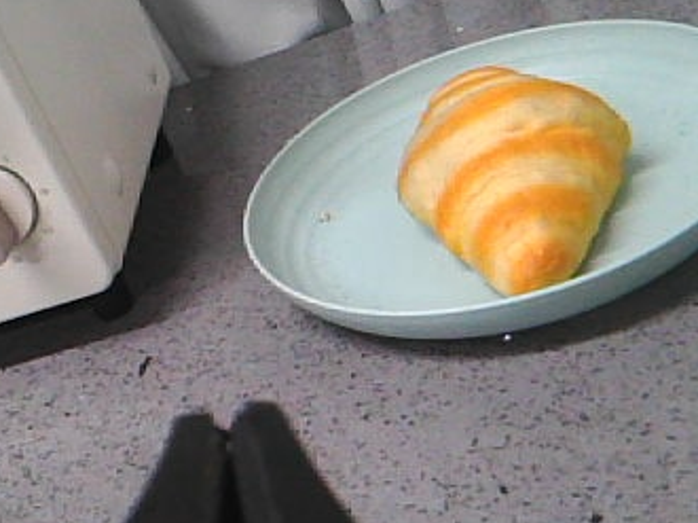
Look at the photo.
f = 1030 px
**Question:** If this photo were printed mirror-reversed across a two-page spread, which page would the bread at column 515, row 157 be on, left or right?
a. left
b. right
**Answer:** a

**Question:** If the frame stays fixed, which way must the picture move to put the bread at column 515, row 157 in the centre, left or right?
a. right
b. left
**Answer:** b

